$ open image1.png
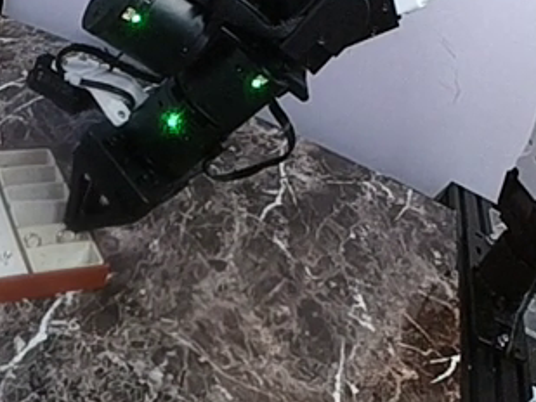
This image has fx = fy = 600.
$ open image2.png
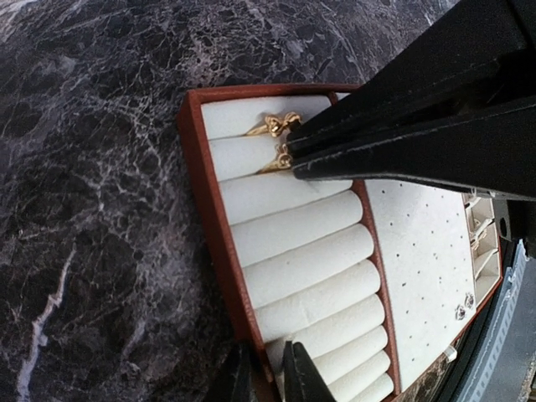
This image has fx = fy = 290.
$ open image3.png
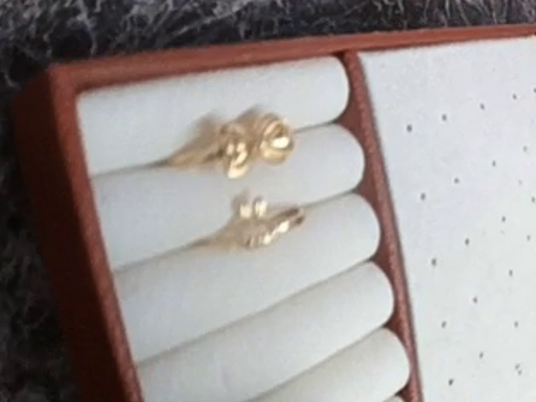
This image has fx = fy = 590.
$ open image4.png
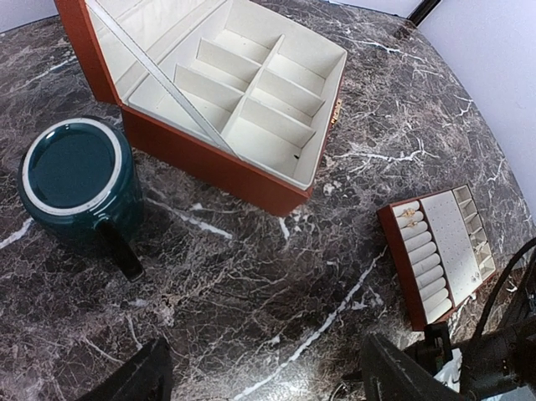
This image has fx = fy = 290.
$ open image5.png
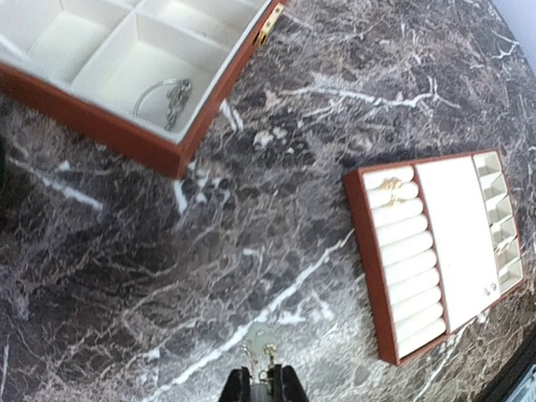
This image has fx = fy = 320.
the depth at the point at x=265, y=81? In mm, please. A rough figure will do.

About 245 mm.

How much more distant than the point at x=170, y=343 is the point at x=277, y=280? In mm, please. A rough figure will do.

About 30 mm.

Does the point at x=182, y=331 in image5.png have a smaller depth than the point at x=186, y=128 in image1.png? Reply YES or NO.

YES.

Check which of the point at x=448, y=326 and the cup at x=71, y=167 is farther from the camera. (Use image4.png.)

The point at x=448, y=326.

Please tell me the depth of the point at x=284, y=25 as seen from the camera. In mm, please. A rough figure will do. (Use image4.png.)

About 320 mm.

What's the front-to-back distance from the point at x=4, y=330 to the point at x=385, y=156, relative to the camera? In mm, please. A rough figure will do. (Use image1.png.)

About 455 mm.

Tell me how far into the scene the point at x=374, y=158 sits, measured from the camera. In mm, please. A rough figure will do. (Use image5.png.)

About 263 mm.

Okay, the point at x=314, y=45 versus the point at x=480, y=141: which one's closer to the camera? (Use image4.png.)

The point at x=314, y=45.

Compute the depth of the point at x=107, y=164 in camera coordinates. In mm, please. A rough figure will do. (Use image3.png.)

About 82 mm.

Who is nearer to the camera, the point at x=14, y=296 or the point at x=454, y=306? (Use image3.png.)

The point at x=14, y=296.

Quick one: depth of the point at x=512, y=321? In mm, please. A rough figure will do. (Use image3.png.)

About 144 mm.

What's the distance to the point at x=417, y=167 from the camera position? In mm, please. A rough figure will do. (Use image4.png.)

About 383 mm.

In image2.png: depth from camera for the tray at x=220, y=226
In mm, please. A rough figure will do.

About 84 mm.

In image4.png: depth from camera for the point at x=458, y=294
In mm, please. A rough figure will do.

About 296 mm.

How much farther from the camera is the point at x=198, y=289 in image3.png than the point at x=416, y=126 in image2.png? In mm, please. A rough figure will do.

26 mm.

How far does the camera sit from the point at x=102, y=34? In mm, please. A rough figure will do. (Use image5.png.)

About 205 mm.

